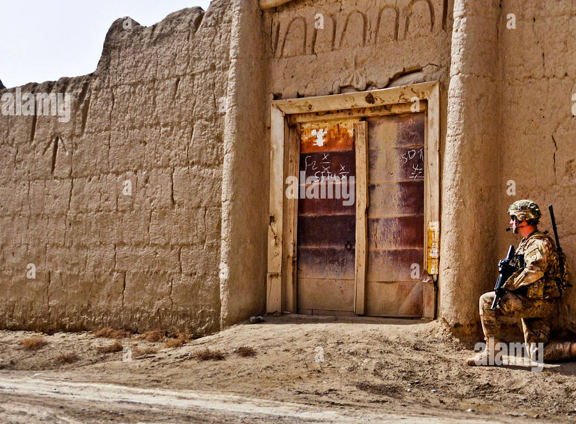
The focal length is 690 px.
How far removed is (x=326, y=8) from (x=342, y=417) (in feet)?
15.2

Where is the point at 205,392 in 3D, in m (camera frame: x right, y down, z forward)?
(-0.62, 1.37, 5.28)

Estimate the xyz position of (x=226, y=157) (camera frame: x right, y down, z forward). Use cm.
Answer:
(-66, -58, 741)

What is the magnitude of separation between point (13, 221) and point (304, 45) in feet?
15.0

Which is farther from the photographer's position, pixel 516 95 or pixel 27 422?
pixel 516 95

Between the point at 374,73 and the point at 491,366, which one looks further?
the point at 374,73

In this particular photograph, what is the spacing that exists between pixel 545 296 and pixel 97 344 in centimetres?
486

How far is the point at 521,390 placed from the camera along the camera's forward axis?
5042 millimetres

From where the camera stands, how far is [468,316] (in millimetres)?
5914

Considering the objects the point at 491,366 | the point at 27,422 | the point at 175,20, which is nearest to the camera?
the point at 27,422

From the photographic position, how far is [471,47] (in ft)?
20.1

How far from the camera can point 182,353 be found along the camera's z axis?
6702 millimetres

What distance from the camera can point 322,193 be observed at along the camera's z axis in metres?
7.41

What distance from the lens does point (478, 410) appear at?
4728 mm

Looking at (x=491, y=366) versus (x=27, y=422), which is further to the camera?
(x=491, y=366)

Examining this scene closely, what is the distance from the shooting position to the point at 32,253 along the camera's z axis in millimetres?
8921

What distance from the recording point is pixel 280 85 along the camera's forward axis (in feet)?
25.0

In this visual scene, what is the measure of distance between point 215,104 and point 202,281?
6.39 ft

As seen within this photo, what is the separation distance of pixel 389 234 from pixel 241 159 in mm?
1743

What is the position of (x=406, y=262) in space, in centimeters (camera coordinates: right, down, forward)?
(119, 50, 685)

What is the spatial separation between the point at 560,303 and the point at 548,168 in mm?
1163

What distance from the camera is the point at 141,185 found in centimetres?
811

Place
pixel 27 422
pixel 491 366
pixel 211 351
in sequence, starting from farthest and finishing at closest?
pixel 211 351
pixel 491 366
pixel 27 422
